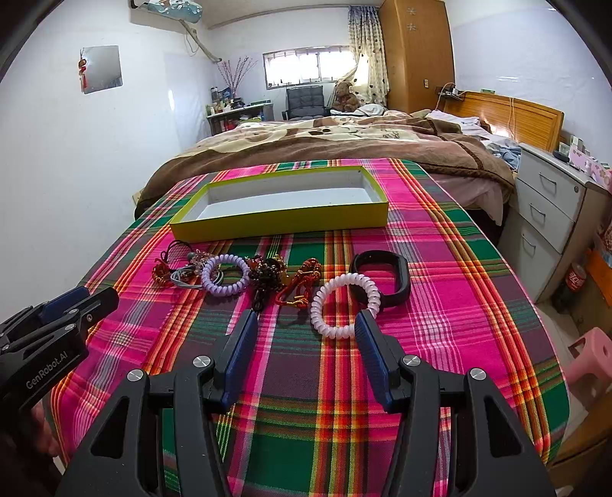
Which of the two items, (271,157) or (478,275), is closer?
(478,275)

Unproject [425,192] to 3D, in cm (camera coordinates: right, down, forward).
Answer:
(20.2, -10.7, 34.5)

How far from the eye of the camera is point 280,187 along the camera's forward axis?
0.389 m

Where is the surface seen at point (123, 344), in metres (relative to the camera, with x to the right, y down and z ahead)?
(-0.173, 0.084, 0.165)

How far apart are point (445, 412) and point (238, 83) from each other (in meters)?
3.415

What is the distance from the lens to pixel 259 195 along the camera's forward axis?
385 millimetres

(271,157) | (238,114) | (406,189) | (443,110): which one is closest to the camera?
(406,189)

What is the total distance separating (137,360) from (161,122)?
2.251 metres

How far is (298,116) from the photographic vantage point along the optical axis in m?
2.431

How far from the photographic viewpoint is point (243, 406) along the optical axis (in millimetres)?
125

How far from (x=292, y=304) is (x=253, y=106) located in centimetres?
286.7

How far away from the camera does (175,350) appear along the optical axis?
162 mm

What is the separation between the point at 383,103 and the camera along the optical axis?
2352 millimetres

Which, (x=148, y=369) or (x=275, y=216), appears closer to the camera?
(x=148, y=369)

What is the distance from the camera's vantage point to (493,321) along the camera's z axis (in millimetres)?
147

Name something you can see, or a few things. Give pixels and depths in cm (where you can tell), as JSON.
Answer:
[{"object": "empty yellow-green box", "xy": [283, 223], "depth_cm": 27.1}, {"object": "pink stool", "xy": [591, 356]}, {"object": "purple coil bracelet", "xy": [225, 273]}, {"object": "plaid-covered table", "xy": [459, 275], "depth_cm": 19.6}, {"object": "black band", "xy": [383, 279]}, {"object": "white coil bracelet", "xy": [346, 306]}]

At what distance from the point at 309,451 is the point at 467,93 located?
2357 mm

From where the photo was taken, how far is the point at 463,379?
6.4cm
